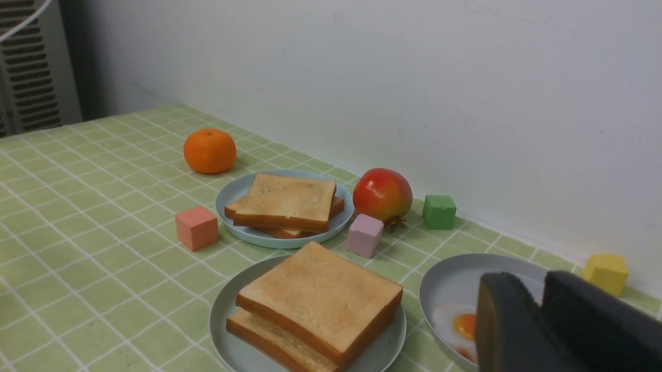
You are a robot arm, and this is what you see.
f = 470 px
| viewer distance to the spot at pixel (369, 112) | 711 mm |
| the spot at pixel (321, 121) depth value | 777 mm |
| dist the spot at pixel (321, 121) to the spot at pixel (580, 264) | 434 mm |
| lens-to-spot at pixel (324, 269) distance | 472 mm |
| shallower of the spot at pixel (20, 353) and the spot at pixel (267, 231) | the spot at pixel (20, 353) |
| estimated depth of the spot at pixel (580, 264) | 588 mm |
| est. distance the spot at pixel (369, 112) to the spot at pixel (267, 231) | 251 mm |
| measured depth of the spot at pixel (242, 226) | 600 mm |
